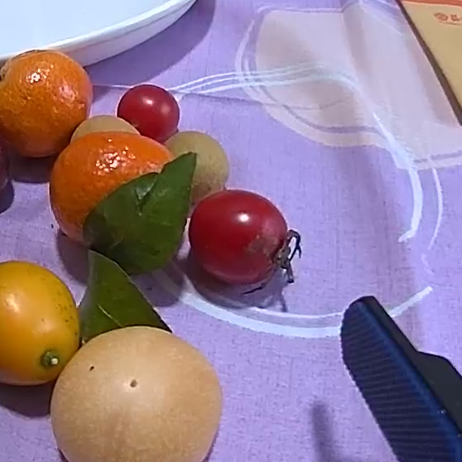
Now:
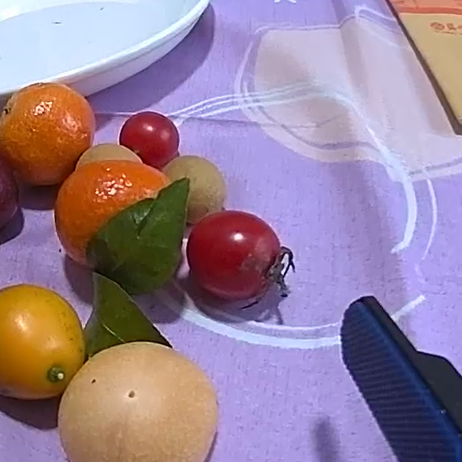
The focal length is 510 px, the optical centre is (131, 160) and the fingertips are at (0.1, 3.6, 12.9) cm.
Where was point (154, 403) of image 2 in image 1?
[156, 393]
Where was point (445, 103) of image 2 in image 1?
[450, 93]
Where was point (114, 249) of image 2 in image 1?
[114, 225]
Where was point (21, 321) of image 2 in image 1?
[12, 301]
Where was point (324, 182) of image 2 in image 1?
[328, 166]
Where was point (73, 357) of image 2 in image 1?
[68, 340]
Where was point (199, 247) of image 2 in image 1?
[202, 226]
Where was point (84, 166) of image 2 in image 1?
[81, 138]
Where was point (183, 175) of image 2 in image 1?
[188, 149]
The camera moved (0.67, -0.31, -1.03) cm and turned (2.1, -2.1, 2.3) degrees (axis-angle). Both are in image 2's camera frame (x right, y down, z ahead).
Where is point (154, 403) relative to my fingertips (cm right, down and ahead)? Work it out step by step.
Same point in image 1: (156, 393)
Lens distortion: noticeable, but triangulation still works here
Corrected for the turn = (156, 393) rotated by (-2.1, 2.1, -2.3) degrees = (185, 415)
Shift in x = 185 - 154 = 31 px
Pixels from centre = 185 - 131 = 54 px
Depth = (focal length · move right - pixels from centre · move ahead) / shift = (510 · 0.67 - 54 · (-1.03)) / 31 = (341.7 - (-55.62)) / 31 = 397.32 / 31 = 12.8 cm
Right of the camera ≈ 0.6 cm
Down from the camera ≈ 6.6 cm
Offset = (right, down, depth) - fingertips = (0.6, 6.6, 12.8) - (0.1, 3.6, 12.9) = (0.5, 3.0, -0.1) cm
Would the fingertips close on that exact spot? no
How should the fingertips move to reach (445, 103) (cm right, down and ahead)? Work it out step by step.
Same point in image 1: (450, 93)
Lens distortion: too large to triangulate
Estimated depth ≈ 24.2 cm
Right of the camera ≈ 17.4 cm
Down from the camera ≈ -3.1 cm
Offset = (right, down, depth) - fingertips = (17.4, -3.1, 24.2) - (0.1, 3.6, 12.9) = (17.3, -6.7, 11.3) cm
Would the fingertips close on that exact spot? no
